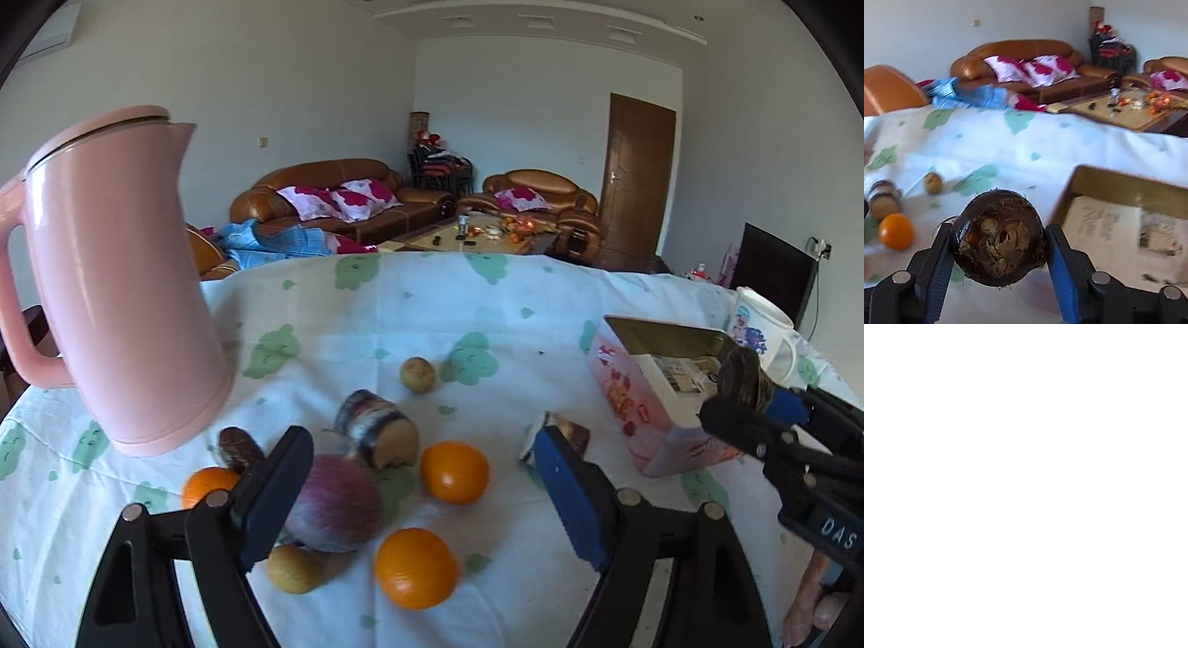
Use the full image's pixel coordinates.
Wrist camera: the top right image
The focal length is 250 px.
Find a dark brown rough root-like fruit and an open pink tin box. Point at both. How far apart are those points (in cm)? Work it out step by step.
Dark brown rough root-like fruit: at (998, 238), depth ~ 9.6 cm
Open pink tin box: at (1150, 206), depth ~ 24.7 cm
Offset across the image ~ 17.7 cm
Depth offset = 24.7 - 9.6 = 15.1 cm
Total distance = sqrt(offset across the image**2 + depth offset**2) = sqrt(17.7**2 + 15.1**2) = 23.3 cm
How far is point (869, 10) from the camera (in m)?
1.834
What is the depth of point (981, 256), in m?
0.095
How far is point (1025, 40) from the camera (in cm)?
288.8
